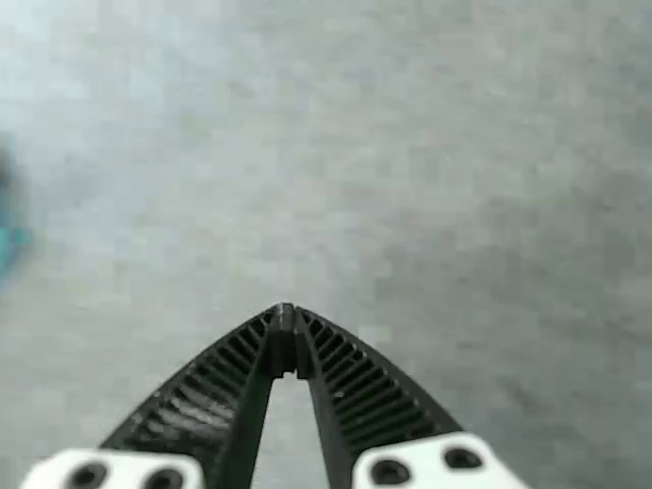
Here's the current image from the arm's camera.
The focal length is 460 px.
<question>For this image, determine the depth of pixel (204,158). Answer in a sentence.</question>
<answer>The camera sees pixel (204,158) at a depth of 210 millimetres.</answer>
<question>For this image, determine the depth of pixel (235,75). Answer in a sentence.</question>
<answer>The camera sees pixel (235,75) at a depth of 213 millimetres.</answer>
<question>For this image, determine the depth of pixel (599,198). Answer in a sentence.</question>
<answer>The camera sees pixel (599,198) at a depth of 148 millimetres.</answer>
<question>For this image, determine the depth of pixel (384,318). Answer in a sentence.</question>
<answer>The camera sees pixel (384,318) at a depth of 165 millimetres.</answer>
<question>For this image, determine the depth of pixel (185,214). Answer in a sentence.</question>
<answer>The camera sees pixel (185,214) at a depth of 208 millimetres.</answer>
